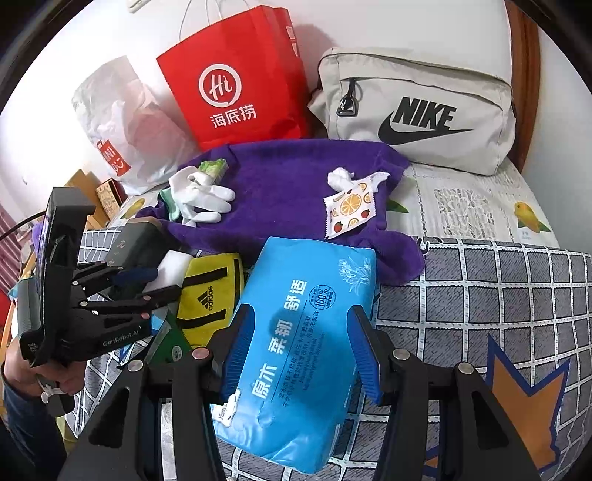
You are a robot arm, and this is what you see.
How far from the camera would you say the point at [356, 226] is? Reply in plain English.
Measured from the camera, the point at [356, 226] is 21.3 centimetres away.
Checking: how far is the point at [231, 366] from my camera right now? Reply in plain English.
Looking through the camera, the point at [231, 366] is about 7.5 centimetres away.
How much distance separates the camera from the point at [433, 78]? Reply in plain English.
The point at [433, 78] appears at a camera distance of 21.1 centimetres.
